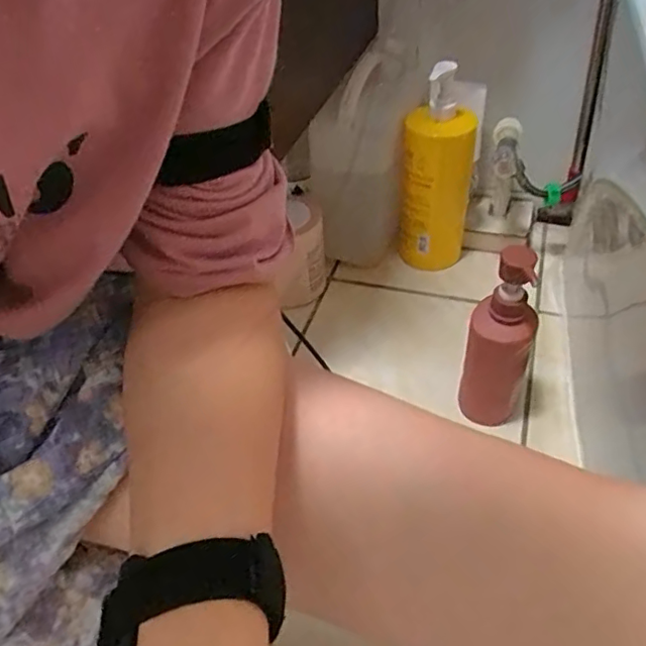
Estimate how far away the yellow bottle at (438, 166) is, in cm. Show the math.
Opposite edges: (444, 60), (429, 271)
Actual size ≈ 29.0 cm
Size in pixels = sqrt((444 - 429)^2 + (271 - 60)^2) = 212 px
Focal length ≈ 590 px
Depth = focal length * actual size / size in pixels = 590 * 29.0 / 212 = 80.7 cm
